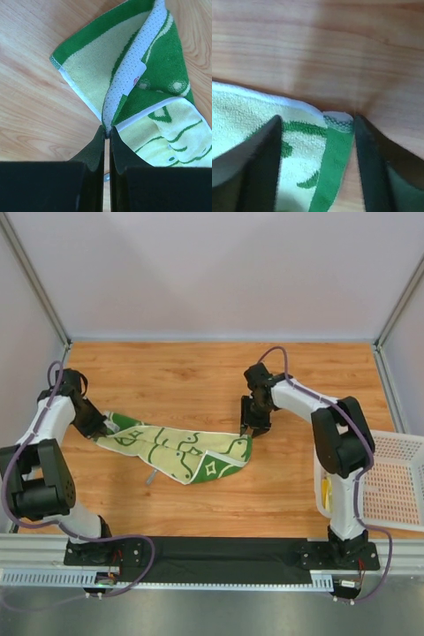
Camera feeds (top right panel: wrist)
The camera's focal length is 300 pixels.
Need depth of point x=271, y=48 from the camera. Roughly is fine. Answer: Along the camera's viewing axis, point x=271, y=48 is 13cm out.
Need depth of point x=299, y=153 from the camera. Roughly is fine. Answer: Along the camera's viewing axis, point x=299, y=153 is 18cm out.
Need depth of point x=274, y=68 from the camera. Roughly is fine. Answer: Along the camera's viewing axis, point x=274, y=68 is 14cm out.
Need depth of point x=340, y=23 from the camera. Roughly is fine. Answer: Along the camera's viewing axis, point x=340, y=23 is 11cm out.
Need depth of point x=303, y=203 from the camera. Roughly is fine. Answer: Along the camera's viewing axis, point x=303, y=203 is 22cm out.
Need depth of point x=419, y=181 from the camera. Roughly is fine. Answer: Along the camera's viewing axis, point x=419, y=181 is 7cm out.
